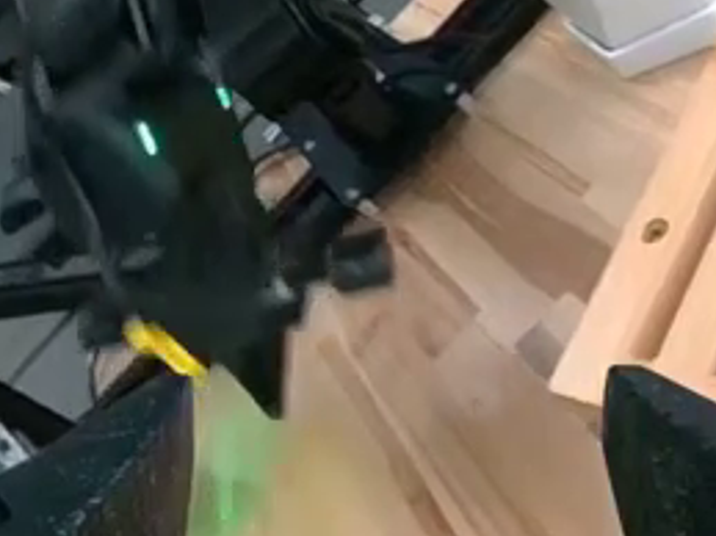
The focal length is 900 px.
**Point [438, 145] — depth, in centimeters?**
69.0

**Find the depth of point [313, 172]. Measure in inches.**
29.7

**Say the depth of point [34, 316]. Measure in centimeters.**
68.4

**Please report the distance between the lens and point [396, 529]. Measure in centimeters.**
50.6

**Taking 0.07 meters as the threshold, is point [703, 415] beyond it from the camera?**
yes

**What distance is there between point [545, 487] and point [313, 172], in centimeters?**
37.8

